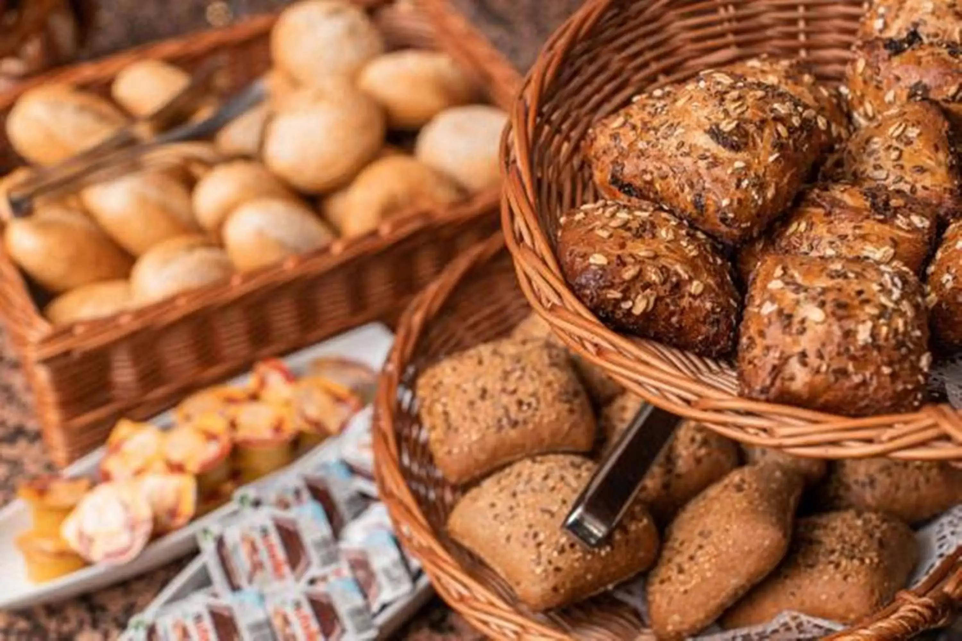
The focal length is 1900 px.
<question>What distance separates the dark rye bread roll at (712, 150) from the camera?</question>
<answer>I'd estimate 32.7 in.</answer>
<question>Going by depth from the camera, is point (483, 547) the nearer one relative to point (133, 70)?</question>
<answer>Yes</answer>
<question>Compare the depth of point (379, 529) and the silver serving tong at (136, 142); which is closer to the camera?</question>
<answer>The nearer one is point (379, 529).</answer>
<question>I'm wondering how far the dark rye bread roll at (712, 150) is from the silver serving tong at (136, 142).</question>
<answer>About 19.4 in.</answer>
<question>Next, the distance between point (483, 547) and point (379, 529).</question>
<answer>4.0 in or so.</answer>
